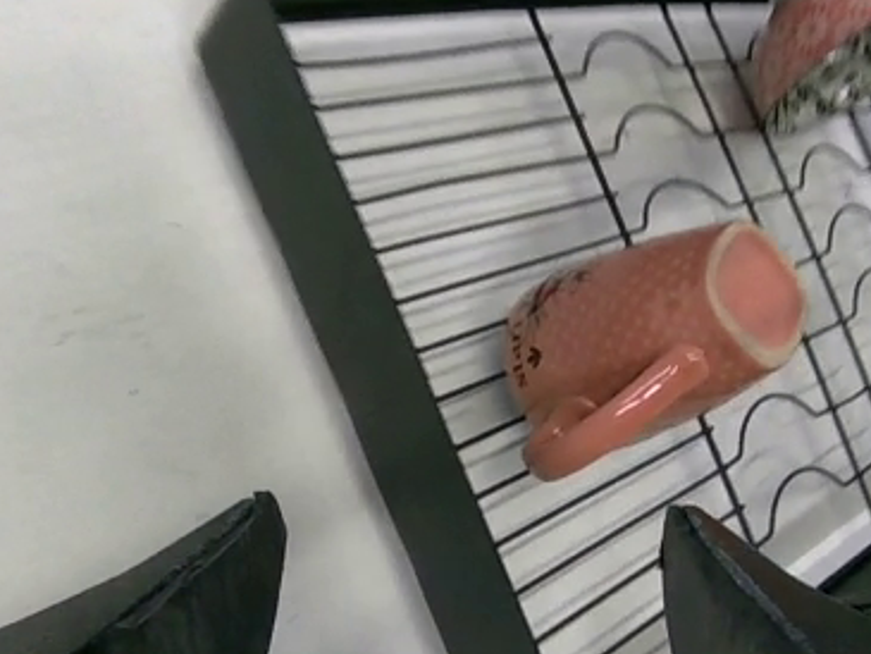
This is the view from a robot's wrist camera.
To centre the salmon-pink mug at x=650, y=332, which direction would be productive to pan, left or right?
right
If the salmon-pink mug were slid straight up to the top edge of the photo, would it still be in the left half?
no
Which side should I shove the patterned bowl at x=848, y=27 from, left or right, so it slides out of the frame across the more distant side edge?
right
